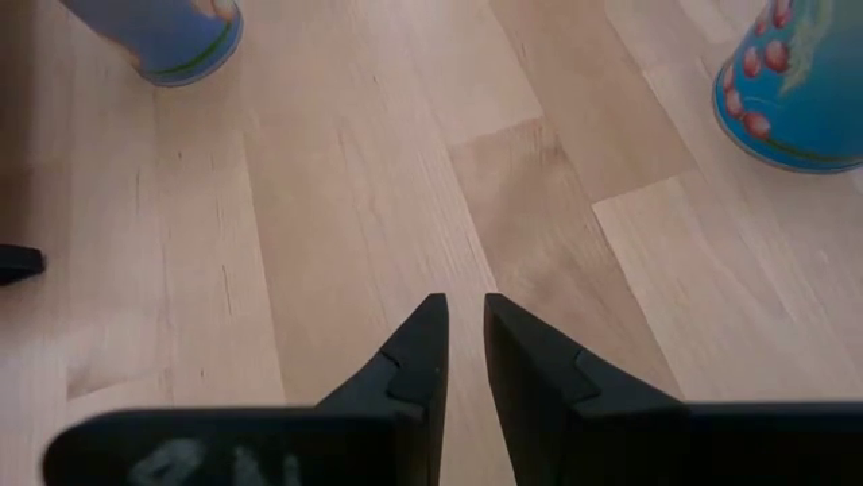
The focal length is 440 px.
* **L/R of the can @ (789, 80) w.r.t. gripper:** right
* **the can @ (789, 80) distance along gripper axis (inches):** 2.5
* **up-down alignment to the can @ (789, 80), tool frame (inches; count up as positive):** 2.2
